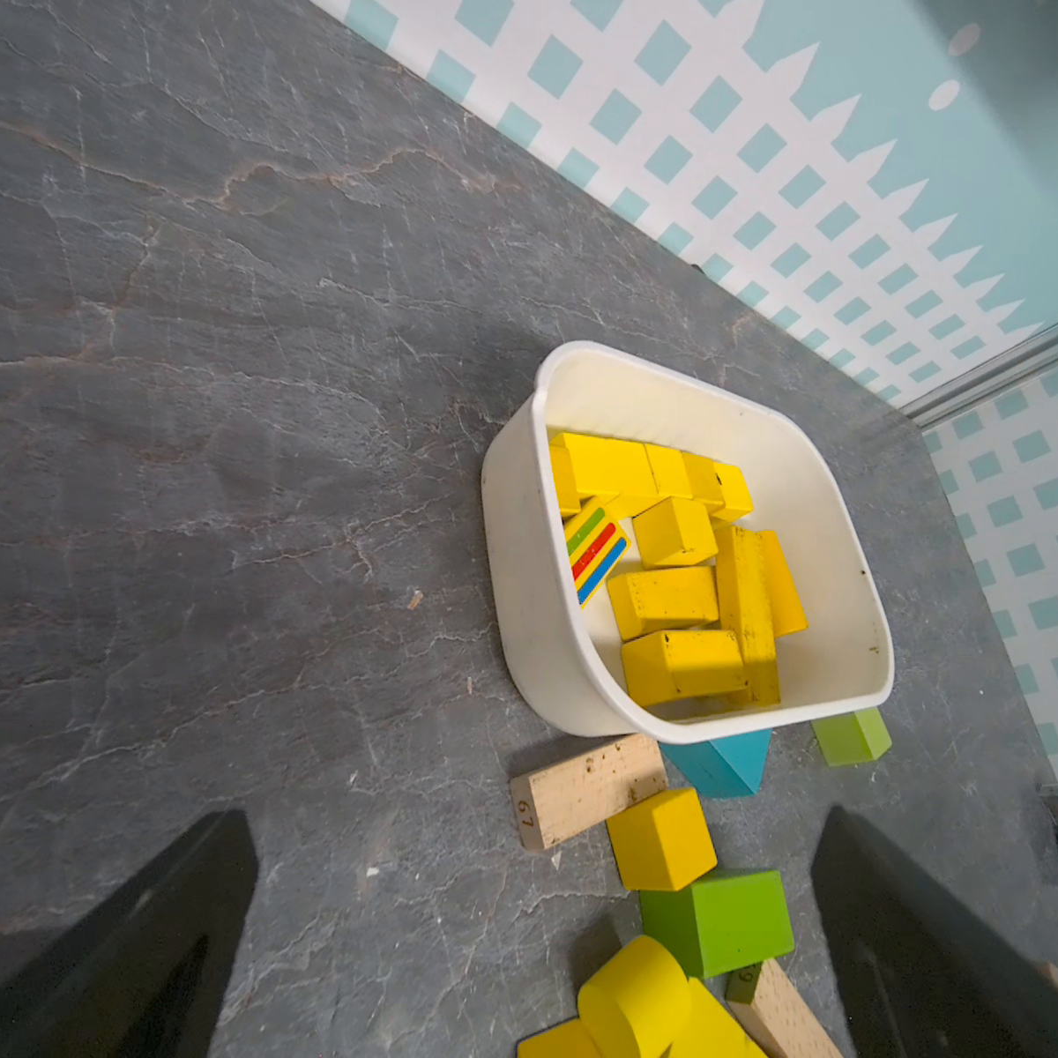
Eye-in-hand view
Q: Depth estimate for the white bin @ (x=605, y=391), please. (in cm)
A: 29.4 cm.
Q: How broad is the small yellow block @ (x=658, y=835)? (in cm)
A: 4.0 cm.
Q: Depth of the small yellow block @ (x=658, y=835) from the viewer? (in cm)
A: 23.3 cm.
